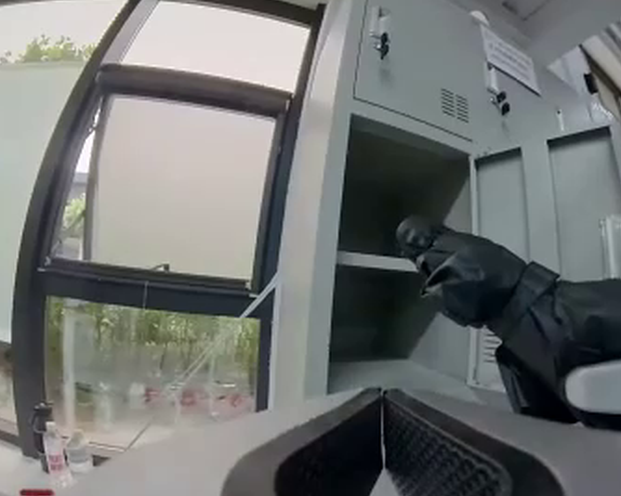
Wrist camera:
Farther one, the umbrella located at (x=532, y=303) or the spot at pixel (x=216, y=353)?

the spot at pixel (x=216, y=353)

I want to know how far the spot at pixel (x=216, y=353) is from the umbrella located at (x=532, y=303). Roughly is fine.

1204 mm

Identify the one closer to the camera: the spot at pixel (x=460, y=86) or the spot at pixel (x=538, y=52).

the spot at pixel (x=460, y=86)

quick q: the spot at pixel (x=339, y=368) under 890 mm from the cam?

yes

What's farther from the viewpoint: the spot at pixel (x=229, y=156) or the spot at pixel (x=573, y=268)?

the spot at pixel (x=229, y=156)

